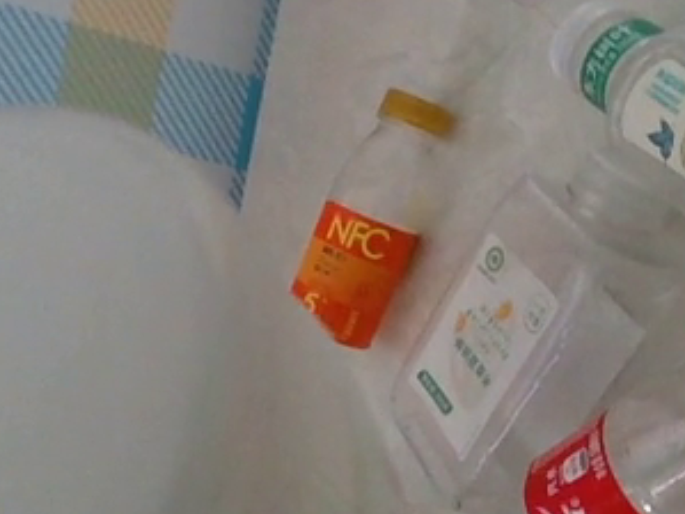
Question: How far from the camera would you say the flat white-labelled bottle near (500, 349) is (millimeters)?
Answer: 392 millimeters

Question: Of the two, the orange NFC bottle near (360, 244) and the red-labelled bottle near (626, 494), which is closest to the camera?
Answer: the red-labelled bottle

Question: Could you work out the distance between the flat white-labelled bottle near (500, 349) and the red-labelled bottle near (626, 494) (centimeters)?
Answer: 9.7 centimeters

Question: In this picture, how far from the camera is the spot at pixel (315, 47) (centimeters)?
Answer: 72.1 centimeters

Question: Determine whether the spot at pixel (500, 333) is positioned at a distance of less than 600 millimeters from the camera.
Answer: yes

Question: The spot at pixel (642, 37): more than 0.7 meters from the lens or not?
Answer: no

